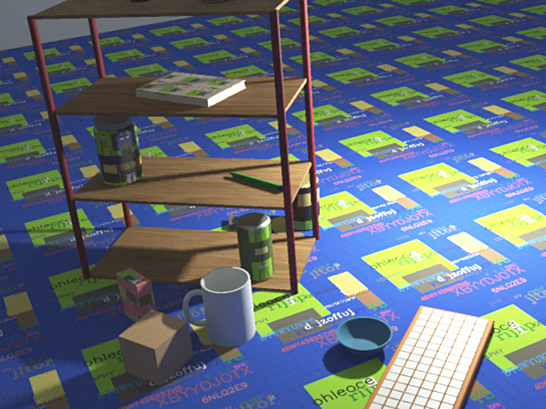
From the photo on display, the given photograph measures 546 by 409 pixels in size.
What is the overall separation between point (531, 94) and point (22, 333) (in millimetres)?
1682

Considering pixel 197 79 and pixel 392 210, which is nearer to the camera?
pixel 197 79

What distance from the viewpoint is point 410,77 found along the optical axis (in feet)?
8.505

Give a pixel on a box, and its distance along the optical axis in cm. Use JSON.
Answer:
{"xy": [135, 294], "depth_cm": 134.9}

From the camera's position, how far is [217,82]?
1432 mm

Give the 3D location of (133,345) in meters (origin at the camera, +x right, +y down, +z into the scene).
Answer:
(-0.224, 0.227, 1.220)

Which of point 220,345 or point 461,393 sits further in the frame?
point 220,345

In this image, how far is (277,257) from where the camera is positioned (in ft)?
5.094

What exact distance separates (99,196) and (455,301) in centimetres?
70.0

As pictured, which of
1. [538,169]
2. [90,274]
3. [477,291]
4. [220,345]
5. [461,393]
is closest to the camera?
[461,393]

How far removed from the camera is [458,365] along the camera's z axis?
1188 mm

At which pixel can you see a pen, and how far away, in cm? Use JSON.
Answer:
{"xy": [257, 181], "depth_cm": 145.5}

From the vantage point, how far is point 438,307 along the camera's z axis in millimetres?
1363

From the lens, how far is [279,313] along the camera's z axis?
1.382 meters

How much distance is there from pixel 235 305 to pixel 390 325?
0.277 meters

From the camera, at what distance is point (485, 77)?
99.64 inches

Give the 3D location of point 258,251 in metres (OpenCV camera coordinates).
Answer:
(-0.028, 0.090, 1.442)

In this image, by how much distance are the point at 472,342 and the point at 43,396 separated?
70.1 centimetres

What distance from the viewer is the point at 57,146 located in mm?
1416
